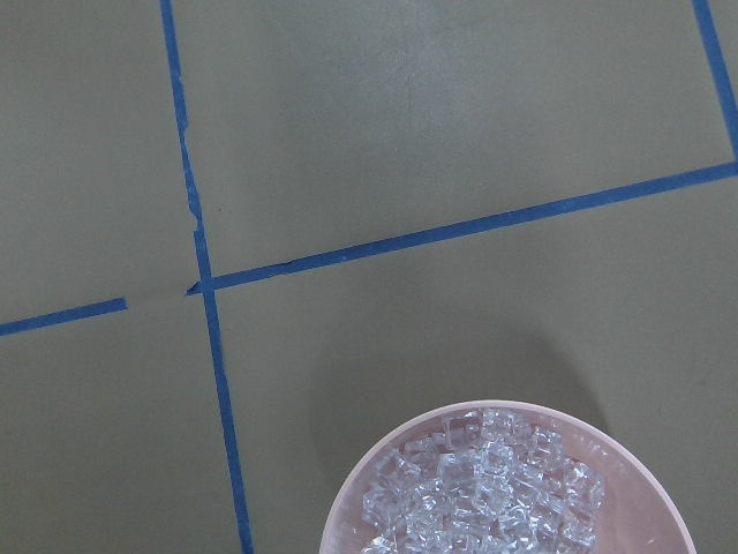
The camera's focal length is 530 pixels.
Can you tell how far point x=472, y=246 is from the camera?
39.9 centimeters.
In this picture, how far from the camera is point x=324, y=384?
40.9 centimeters.
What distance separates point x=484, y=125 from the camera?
40.4 centimeters.
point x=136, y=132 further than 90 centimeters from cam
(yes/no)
No.
